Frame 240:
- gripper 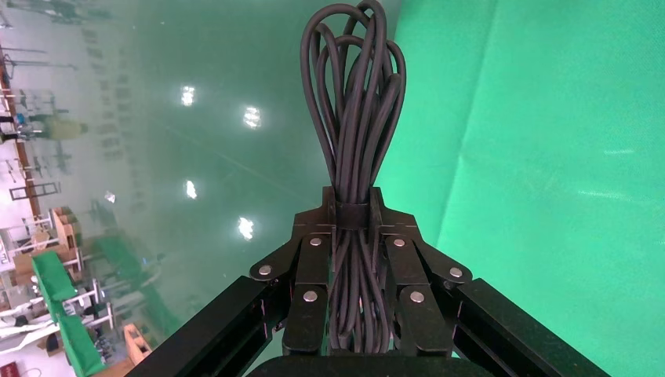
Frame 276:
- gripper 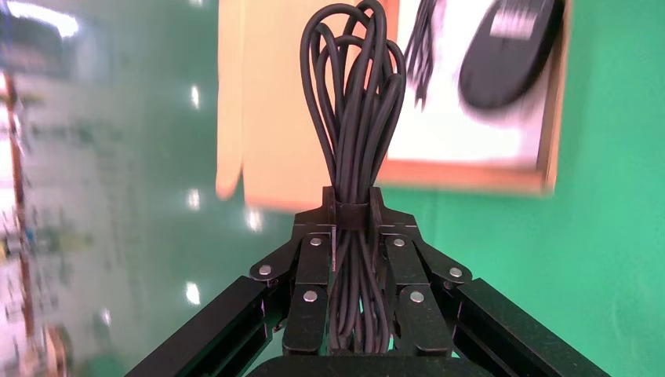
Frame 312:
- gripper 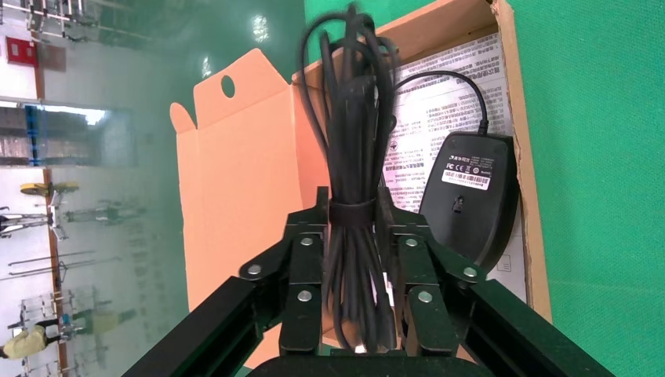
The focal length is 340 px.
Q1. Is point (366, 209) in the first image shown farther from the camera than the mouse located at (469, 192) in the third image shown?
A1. No.

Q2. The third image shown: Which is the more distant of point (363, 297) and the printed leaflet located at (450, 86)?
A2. printed leaflet located at (450, 86)

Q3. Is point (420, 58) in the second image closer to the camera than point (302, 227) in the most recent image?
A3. No.

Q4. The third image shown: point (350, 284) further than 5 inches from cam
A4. Yes.

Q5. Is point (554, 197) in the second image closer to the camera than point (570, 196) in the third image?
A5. No.

